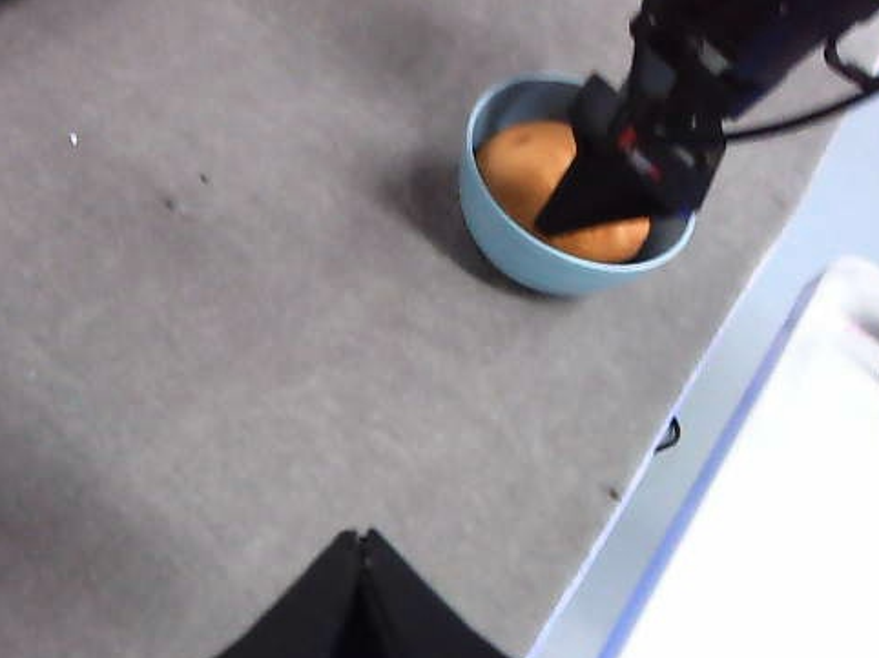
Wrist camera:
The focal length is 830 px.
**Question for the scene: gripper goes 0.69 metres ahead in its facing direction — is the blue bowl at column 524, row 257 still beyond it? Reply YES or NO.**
NO

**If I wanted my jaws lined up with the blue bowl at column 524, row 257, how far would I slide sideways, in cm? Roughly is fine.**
Right: 8 centimetres

